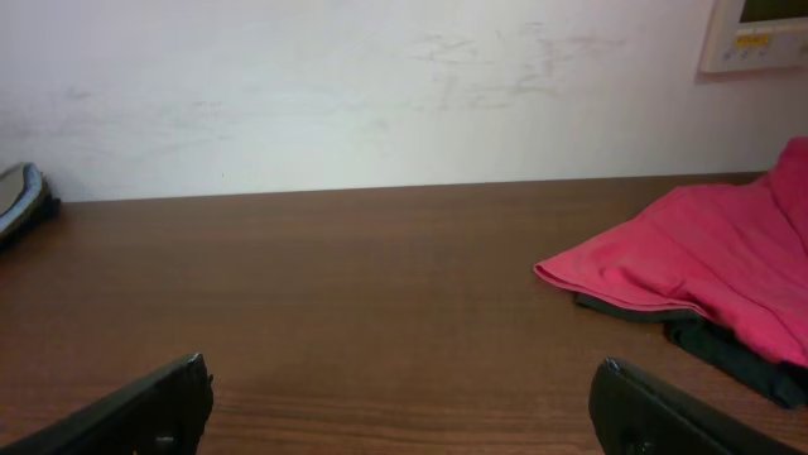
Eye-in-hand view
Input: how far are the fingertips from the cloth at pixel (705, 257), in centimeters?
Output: Around 39.5 cm, I'd say.
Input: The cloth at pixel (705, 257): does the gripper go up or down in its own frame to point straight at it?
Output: You'd move down.
